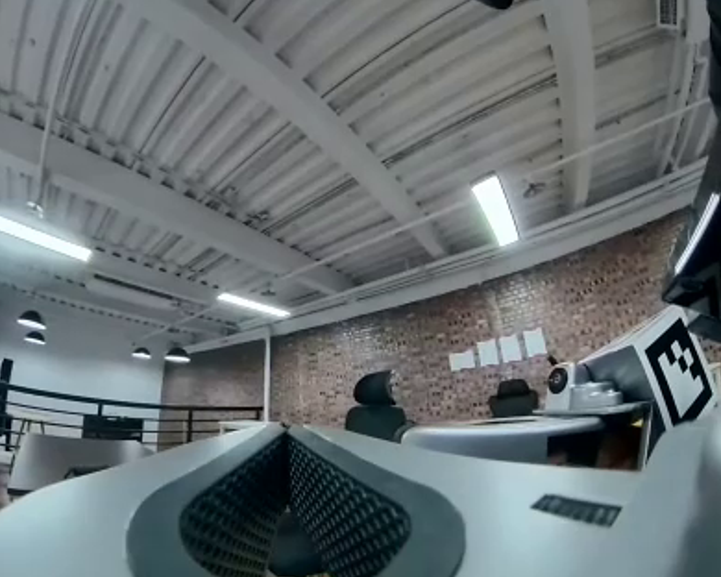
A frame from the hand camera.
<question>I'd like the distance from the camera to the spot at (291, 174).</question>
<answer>About 2.46m.</answer>
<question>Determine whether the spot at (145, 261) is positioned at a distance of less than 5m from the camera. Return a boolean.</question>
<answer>True</answer>
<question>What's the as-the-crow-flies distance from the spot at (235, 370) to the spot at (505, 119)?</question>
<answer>About 6.38m.</answer>
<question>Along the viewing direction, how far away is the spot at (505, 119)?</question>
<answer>About 2.14m.</answer>
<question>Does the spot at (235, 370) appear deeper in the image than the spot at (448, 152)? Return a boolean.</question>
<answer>True</answer>
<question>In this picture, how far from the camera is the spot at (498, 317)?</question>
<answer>About 3.69m.</answer>
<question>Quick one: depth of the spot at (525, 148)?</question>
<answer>About 2.48m.</answer>
